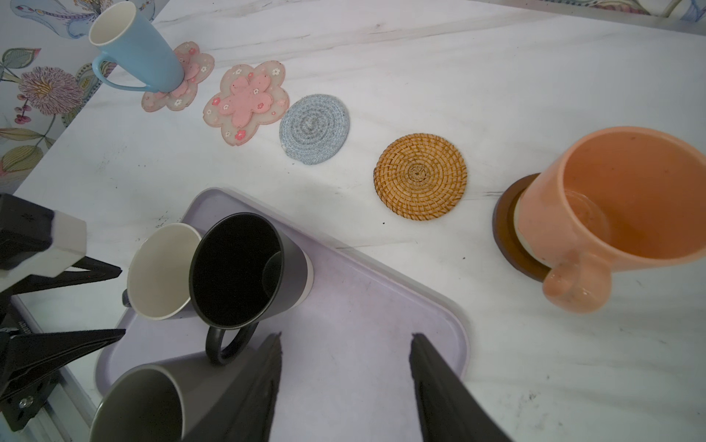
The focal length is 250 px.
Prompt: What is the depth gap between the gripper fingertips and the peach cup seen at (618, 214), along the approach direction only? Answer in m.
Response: 0.133 metres

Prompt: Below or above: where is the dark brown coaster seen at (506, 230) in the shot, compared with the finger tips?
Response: above

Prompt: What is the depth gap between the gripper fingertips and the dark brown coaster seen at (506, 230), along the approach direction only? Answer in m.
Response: 0.159 metres

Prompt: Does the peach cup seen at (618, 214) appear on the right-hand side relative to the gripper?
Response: yep

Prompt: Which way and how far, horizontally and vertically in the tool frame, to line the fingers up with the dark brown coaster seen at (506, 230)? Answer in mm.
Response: 166 millimetres right; 42 millimetres down

